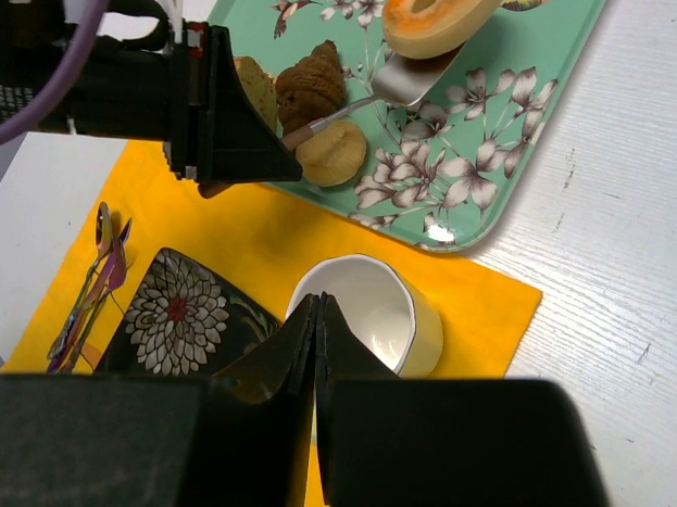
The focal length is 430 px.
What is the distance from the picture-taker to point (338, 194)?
40.6cm

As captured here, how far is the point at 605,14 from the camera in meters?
0.342

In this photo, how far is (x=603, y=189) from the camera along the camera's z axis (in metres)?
0.309

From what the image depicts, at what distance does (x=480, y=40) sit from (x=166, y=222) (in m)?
0.386

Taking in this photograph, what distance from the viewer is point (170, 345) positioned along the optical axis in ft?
1.446

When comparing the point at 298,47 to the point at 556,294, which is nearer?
the point at 556,294

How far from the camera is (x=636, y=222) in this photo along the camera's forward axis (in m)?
0.295

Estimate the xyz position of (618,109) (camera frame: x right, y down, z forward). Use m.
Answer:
(0.212, -0.109, 0.319)

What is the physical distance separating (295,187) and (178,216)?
0.525ft

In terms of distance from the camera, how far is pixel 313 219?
1.345 ft

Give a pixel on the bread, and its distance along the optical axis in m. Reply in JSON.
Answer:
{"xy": [441, 17], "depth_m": 0.306}

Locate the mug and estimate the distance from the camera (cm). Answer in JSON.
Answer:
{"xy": [365, 311], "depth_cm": 32.2}

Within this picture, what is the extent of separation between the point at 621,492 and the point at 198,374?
13.75 inches

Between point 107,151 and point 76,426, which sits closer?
point 76,426

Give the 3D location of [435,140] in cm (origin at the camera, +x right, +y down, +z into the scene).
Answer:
(8.5, -10.0, 37.6)

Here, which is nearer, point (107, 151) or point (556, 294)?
point (556, 294)

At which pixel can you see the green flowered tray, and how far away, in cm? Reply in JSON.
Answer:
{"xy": [501, 131], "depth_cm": 35.1}

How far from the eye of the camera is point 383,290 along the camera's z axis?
0.295 meters

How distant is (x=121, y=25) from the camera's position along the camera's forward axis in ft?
2.244

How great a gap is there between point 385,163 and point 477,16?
5.36 inches
